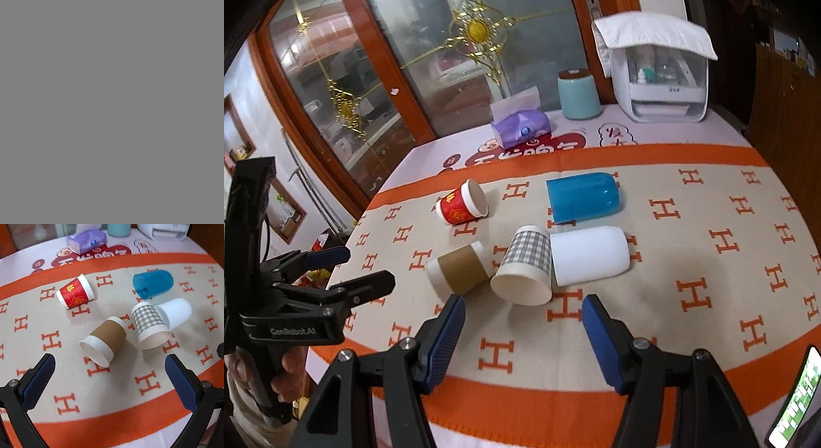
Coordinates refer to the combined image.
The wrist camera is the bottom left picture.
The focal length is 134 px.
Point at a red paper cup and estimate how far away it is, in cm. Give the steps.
Pixel: (75, 294)
Opposite edges: (60, 302), (90, 285)
Span in the image = sqrt((90 - 60)**2 + (302 - 285)**2) = 34 px
True span ~ 7.9 cm
Distance = focal length * true span / span in the image = 134 * 7.9 / 34 = 31.1 cm
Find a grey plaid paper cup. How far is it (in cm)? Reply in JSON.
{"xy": [149, 326], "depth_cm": 24.3}
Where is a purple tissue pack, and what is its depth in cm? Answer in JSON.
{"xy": [87, 241], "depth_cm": 43.7}
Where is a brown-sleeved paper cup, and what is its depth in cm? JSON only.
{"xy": [104, 341], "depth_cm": 22.5}
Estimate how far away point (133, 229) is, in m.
0.597
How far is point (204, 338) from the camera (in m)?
0.294
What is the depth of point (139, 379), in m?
0.250
